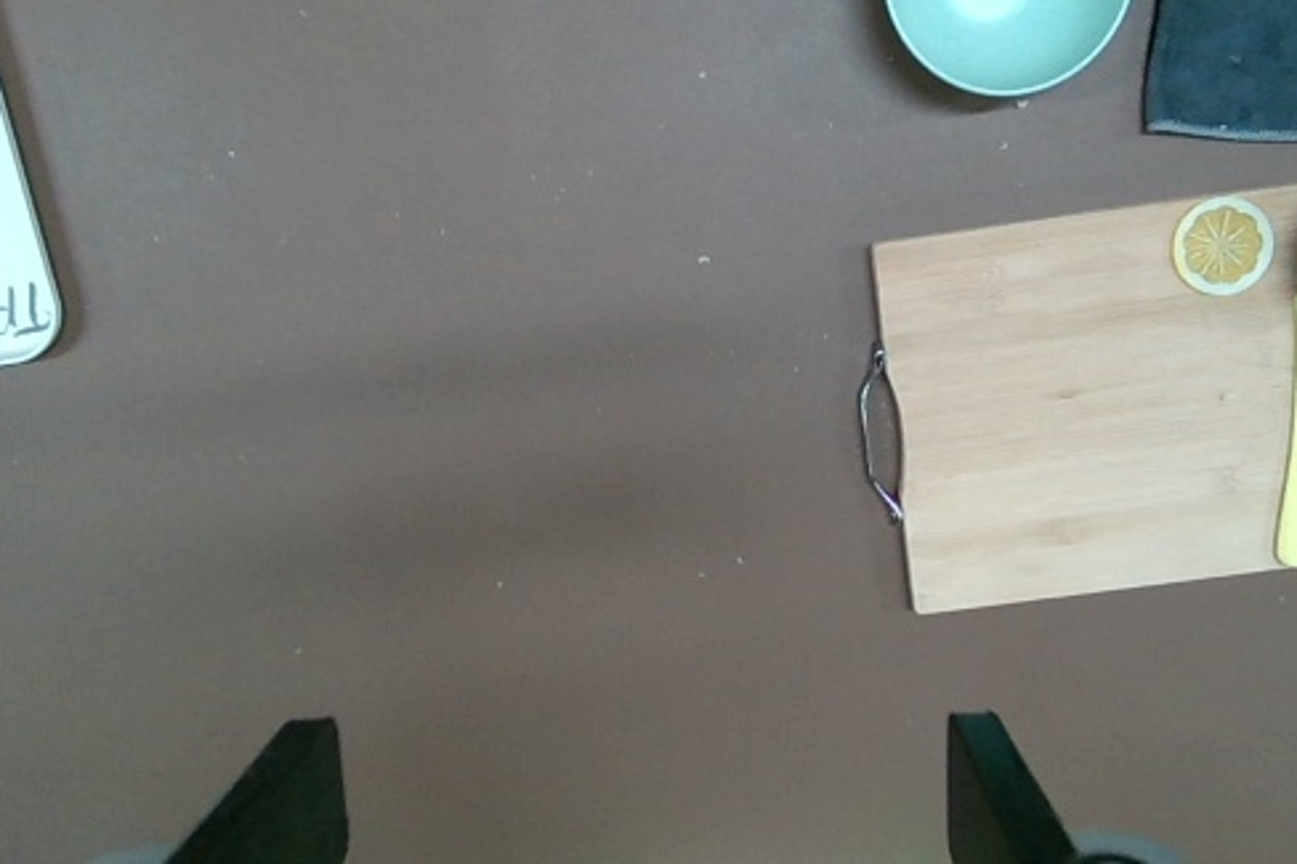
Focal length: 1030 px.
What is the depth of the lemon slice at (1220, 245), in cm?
61.2
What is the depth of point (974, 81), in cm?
56.1
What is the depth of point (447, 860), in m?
0.705
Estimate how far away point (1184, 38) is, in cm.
59.1
